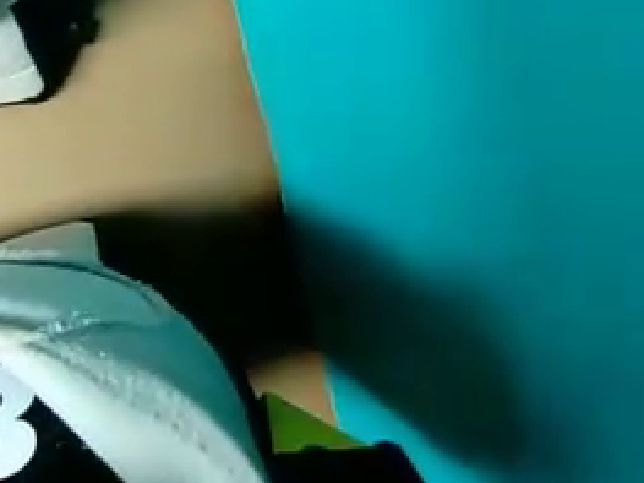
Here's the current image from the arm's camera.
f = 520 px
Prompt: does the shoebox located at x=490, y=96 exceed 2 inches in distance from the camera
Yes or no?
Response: Yes

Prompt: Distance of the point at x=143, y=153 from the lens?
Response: Roughly 6.2 inches

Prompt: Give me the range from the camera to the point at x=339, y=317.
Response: Roughly 6.1 inches

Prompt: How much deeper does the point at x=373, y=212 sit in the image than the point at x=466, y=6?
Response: Roughly 1.8 inches

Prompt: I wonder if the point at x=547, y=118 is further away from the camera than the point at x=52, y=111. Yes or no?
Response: No

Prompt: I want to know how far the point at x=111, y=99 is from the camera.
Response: Roughly 6.0 inches

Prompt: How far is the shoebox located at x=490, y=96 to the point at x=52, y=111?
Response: Roughly 5.2 inches

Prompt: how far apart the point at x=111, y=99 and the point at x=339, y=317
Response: Roughly 4.0 inches

